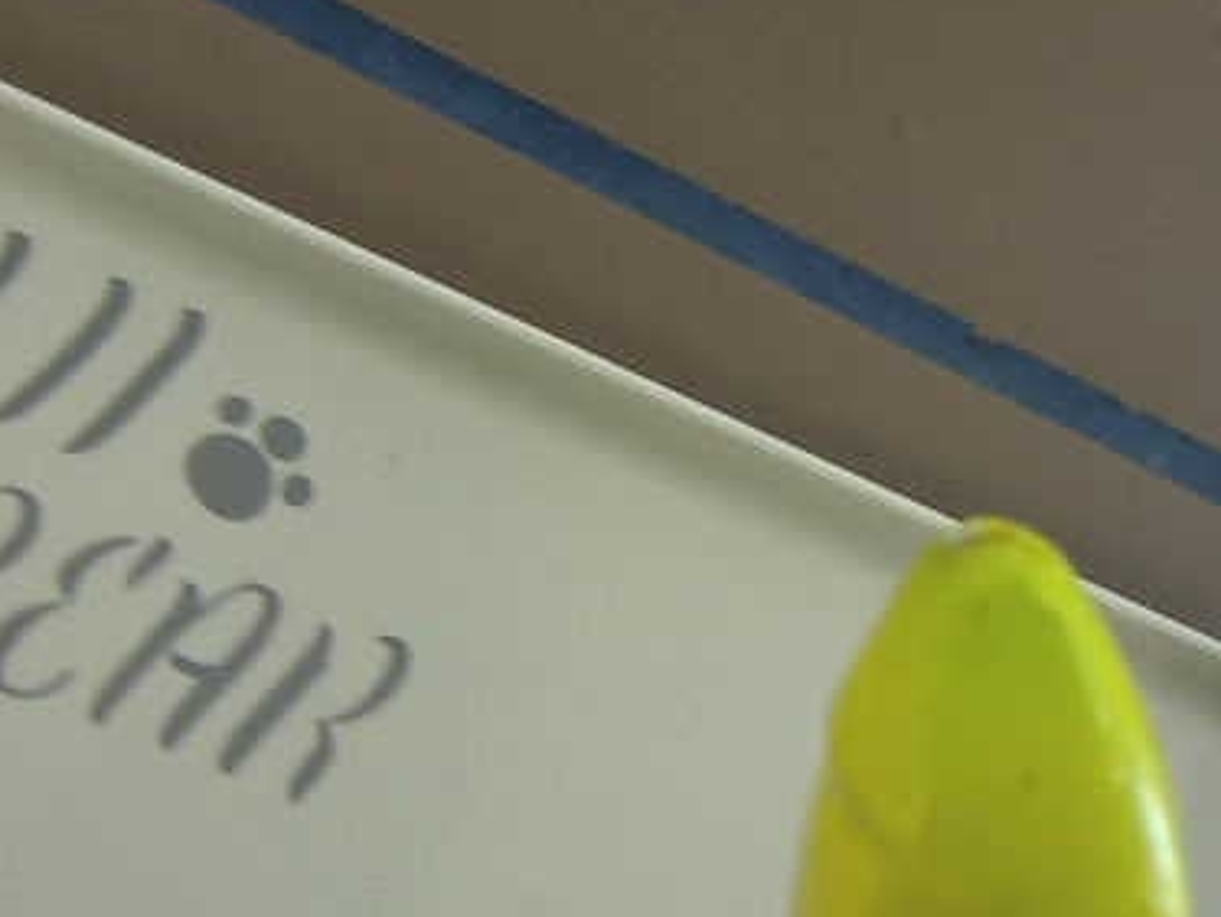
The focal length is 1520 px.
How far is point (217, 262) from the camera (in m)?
0.248
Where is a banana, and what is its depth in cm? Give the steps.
Pixel: (987, 915)
Edges: (814, 799), (1173, 799)
Apparent span = 1173 - 814 = 359 px
True span ≈ 3.0 cm
Depth = focal length * true span / apparent span = 1520 * 3.0 / 359 = 12.7 cm
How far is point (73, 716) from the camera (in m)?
0.235
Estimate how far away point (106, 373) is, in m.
0.242
